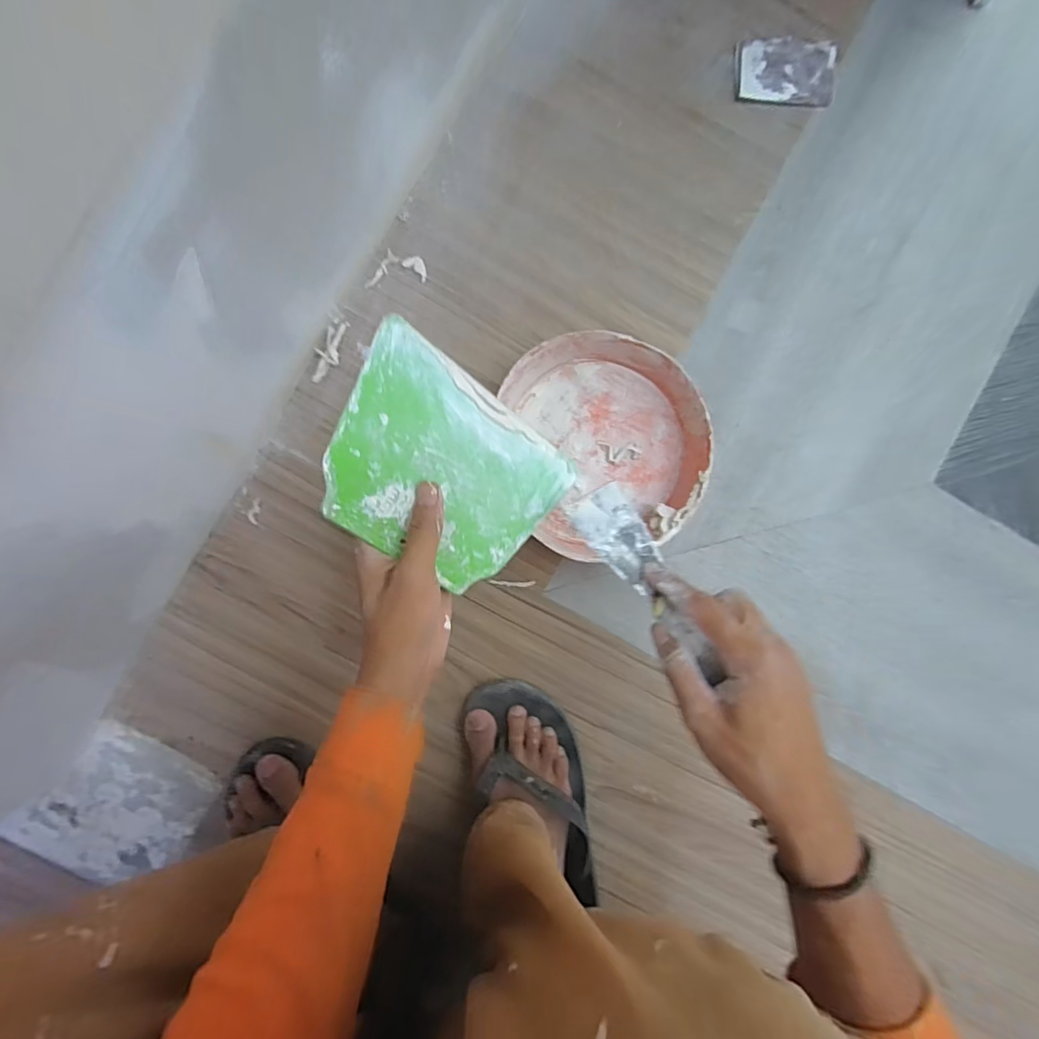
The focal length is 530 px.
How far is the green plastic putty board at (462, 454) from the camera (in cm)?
35.3
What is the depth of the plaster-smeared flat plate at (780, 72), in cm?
54.4
